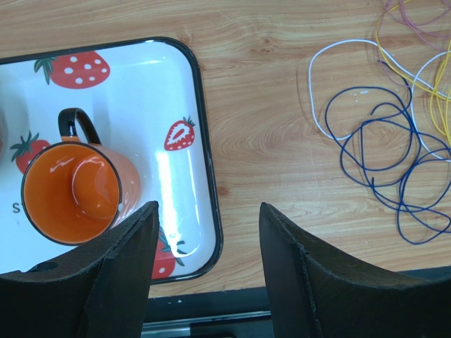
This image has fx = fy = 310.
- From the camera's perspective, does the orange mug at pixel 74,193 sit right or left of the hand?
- Left.
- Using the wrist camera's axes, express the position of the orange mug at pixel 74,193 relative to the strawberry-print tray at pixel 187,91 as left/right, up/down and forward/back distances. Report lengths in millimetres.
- Left by 125 millimetres; down by 114 millimetres; back by 2 millimetres.
